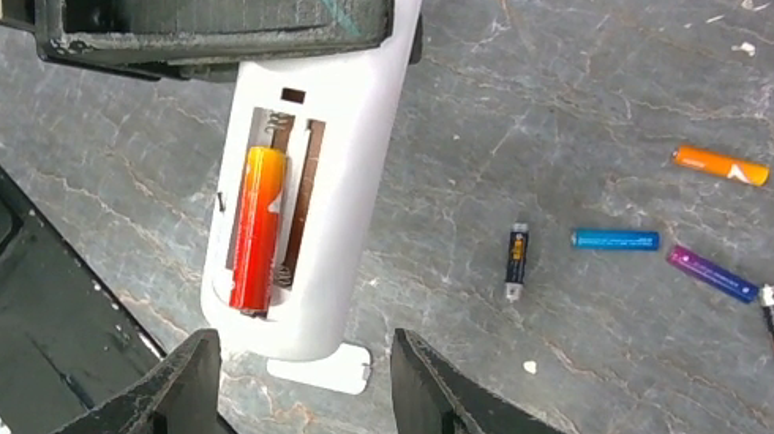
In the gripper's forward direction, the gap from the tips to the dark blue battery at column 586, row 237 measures 5.4 inches.
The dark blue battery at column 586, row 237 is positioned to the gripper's right.
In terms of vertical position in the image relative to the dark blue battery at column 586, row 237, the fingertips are further down.
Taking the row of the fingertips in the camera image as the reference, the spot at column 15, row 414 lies below it.
